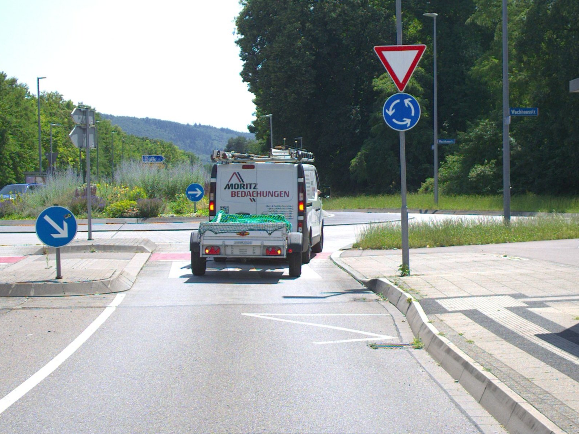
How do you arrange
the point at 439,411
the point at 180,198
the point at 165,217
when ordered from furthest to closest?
the point at 180,198 → the point at 165,217 → the point at 439,411

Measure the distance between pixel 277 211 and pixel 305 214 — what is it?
0.51 m

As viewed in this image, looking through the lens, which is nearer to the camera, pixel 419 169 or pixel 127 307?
pixel 127 307

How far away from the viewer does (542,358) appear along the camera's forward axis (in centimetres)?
1014

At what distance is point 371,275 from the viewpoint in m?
20.8

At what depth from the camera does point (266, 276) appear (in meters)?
20.7

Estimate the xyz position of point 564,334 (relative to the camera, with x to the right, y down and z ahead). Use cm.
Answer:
(257, 109, 1157)

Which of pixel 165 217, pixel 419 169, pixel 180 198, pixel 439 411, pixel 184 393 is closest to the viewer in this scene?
pixel 439 411

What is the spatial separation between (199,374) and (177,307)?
5.62 metres

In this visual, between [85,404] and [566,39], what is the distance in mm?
56436

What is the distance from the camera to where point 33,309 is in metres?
15.6

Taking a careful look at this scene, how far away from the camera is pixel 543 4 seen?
6439cm

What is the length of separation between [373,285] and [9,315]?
6315 millimetres

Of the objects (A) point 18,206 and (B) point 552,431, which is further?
(A) point 18,206

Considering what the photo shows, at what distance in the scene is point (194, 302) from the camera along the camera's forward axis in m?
16.6

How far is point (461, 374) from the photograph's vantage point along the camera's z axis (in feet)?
33.9

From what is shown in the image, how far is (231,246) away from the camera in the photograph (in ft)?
63.0

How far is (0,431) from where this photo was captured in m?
7.83

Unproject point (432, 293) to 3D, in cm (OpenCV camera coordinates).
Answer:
(184, 97, 1594)

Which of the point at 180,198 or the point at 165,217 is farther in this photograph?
the point at 180,198

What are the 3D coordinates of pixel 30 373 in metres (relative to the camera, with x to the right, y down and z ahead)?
(-2.15, 1.30, 10.32)

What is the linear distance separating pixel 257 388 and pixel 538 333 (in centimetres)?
343

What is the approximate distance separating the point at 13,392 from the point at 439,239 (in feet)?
63.6
